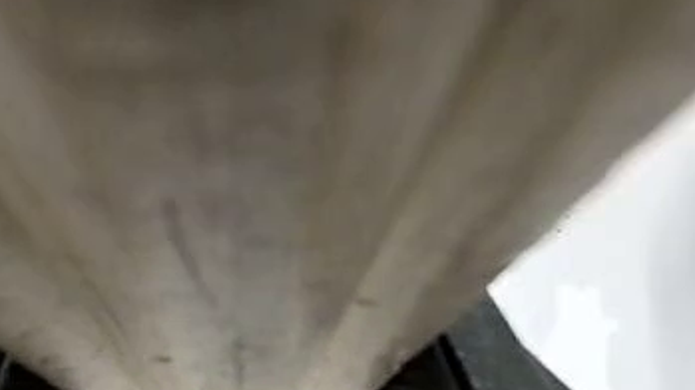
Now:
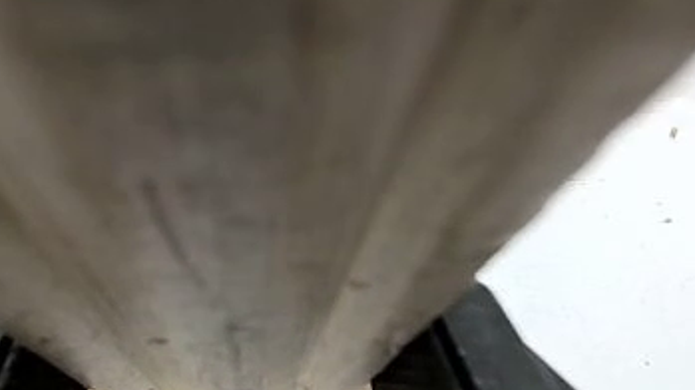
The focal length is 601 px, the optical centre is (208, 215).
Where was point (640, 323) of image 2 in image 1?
out of view
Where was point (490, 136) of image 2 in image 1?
moved
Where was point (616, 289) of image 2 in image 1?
out of view
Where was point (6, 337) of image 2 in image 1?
on the gripper
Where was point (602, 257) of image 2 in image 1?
out of view
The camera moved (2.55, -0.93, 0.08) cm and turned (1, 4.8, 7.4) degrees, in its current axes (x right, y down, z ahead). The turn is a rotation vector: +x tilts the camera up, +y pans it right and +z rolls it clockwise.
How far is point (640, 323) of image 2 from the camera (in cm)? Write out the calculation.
Match in image 1: out of view, so can't triangulate
Estimated depth ≈ 20.4 cm
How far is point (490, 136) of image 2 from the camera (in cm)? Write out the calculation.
Match in image 1: it moved, so can't triangulate
Estimated depth ≈ 4.3 cm
